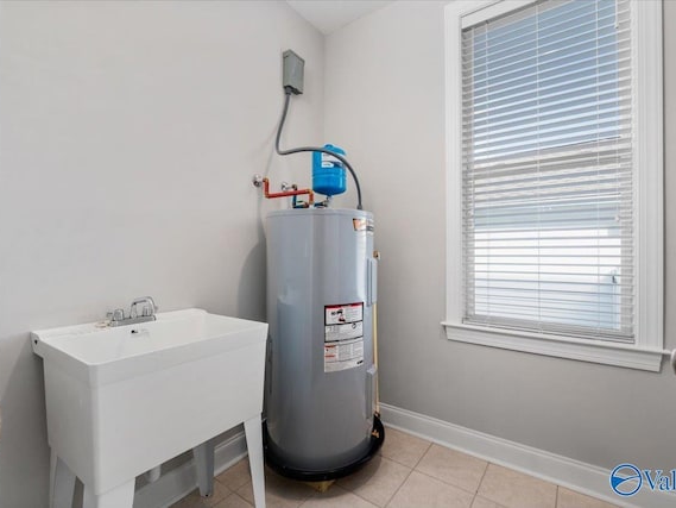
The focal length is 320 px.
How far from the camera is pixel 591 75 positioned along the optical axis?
1.38 metres

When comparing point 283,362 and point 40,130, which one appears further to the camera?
point 283,362

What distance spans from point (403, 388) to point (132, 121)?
189 centimetres

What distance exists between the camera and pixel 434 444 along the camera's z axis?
1.74 metres

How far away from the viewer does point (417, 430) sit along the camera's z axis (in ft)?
6.00

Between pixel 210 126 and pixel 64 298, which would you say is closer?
pixel 64 298

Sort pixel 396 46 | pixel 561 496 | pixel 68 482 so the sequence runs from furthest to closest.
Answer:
1. pixel 396 46
2. pixel 561 496
3. pixel 68 482

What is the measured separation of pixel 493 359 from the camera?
5.24ft

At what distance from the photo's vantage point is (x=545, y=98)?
149cm

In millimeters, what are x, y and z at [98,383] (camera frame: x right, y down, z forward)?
(-592, 321, 816)

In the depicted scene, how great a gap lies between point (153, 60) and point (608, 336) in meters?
2.28

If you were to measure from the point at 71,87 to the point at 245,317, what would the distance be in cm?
115

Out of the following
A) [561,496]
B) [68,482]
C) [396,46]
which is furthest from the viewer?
[396,46]

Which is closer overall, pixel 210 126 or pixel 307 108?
pixel 210 126

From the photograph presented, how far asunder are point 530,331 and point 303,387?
1125 millimetres

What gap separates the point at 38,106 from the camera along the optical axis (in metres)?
1.07

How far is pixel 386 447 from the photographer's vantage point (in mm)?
1730

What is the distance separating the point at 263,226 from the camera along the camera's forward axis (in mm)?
1787

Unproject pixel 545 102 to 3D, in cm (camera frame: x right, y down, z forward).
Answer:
(101, -73, 149)

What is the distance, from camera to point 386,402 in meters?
1.96

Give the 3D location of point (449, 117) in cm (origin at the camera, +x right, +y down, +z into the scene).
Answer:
(62, -75, 171)

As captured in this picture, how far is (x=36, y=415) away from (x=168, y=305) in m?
0.50

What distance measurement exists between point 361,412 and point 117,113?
1.61m
